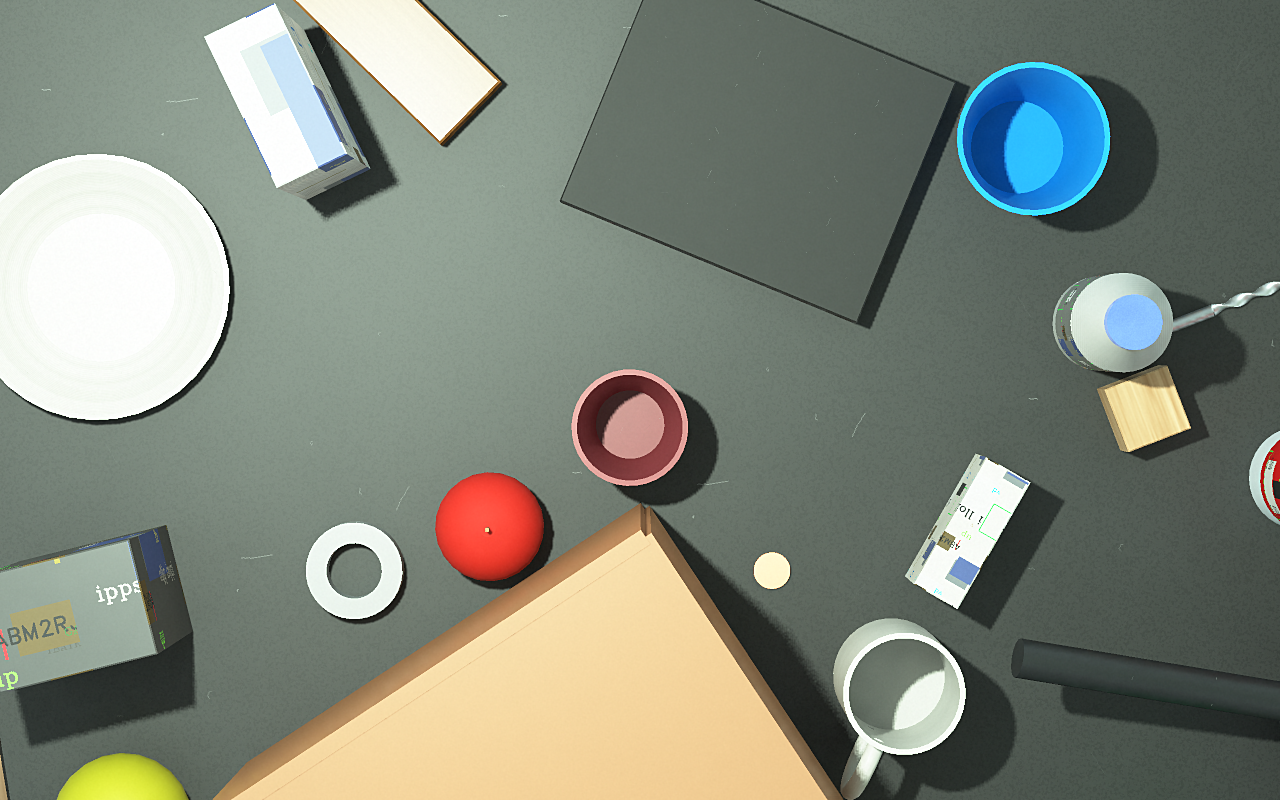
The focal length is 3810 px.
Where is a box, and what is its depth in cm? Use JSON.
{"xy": [759, 146], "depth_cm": 217.7}
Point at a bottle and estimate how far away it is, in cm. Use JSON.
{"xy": [1113, 322], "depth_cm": 205.7}
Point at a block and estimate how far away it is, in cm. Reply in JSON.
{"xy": [1144, 408], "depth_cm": 217.5}
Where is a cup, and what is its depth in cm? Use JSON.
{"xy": [1033, 138], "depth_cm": 220.6}
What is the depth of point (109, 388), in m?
2.200
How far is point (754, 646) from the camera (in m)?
2.215
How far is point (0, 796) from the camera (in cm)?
287.6
